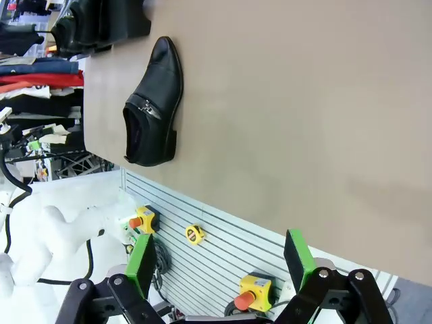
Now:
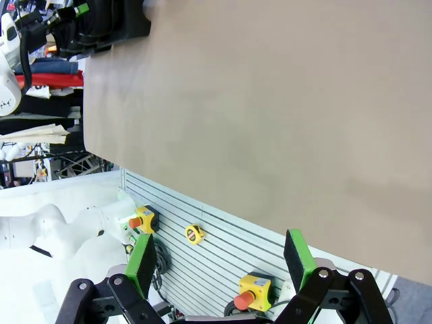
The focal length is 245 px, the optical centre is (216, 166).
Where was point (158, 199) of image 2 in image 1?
[158, 199]
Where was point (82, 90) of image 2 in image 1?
[82, 90]
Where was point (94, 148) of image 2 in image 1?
[94, 148]
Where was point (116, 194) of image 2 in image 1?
[116, 193]
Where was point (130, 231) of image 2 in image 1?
[130, 231]
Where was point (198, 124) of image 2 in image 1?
[198, 124]
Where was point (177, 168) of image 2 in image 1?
[177, 168]
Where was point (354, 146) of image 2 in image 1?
[354, 146]
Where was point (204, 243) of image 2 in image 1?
[204, 243]
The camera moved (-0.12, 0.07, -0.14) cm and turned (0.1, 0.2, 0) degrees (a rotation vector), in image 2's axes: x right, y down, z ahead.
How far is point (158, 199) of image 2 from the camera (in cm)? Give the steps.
Match in image 1: (158, 199)
Lens distortion: small
Corrected for the turn = (158, 199) rotated by (-0.1, -0.2, 0) degrees = (157, 199)
Parallax in x = 157 − 158 = -1 px, too small to triangulate
Depth by eye ≈ 85.6 cm
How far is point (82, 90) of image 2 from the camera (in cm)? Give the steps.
Match in image 1: (82, 90)
Lens distortion: too large to triangulate
Depth by eye ≈ 165.1 cm
